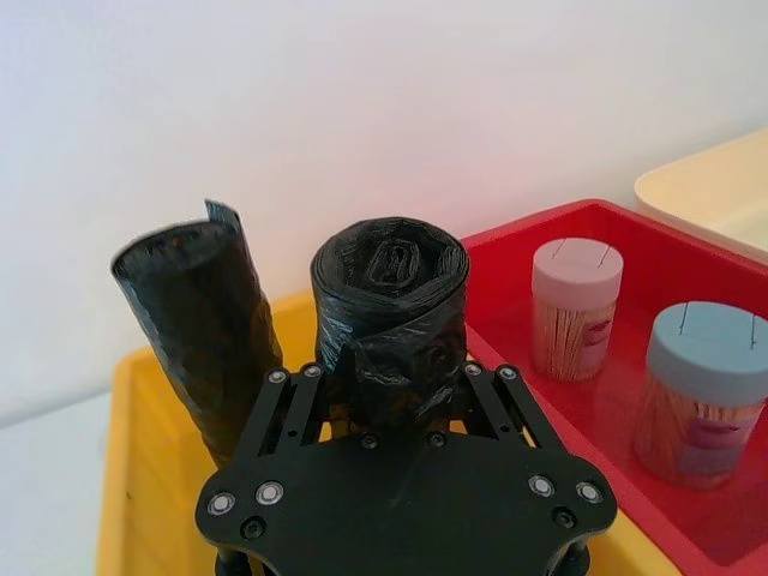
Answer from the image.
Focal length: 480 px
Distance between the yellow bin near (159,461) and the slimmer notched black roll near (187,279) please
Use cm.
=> Best guess: 14.6cm.
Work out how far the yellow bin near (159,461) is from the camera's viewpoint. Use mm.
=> Looks like 256mm.
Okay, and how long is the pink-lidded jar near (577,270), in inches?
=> About 3.5in.
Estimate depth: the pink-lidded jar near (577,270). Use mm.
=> About 267mm from the camera.
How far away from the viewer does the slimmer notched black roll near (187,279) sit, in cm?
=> It's roughly 16.3cm from the lens.
